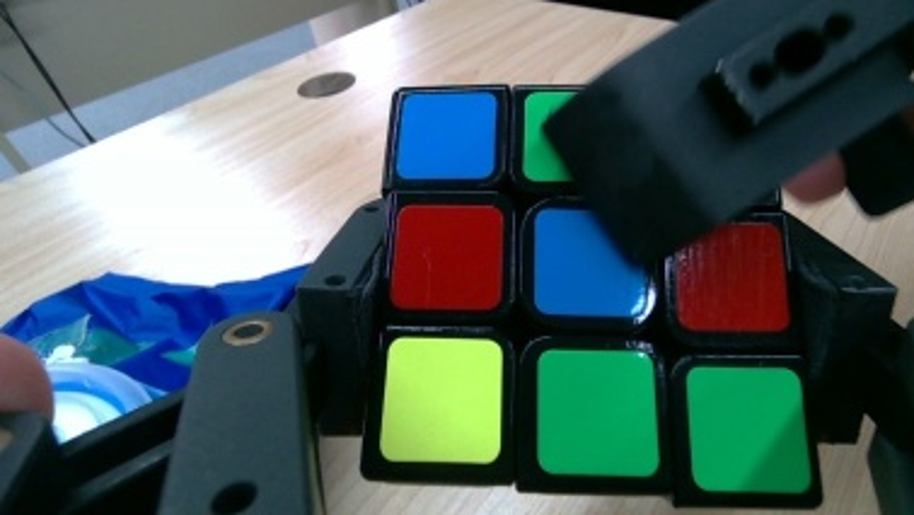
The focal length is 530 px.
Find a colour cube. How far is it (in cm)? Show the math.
Location: (588, 373)
Opposite edges: (382, 276), (814, 309)
Span in the image = sqrt((814 - 382)**2 + (309 - 276)**2) = 433 px
Real span ~ 6.1 cm
Distance = focal length * real span / span in the image = 530 * 6.1 / 433 = 7.5 cm
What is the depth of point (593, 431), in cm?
7.0
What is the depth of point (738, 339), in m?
0.072
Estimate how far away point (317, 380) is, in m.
0.072
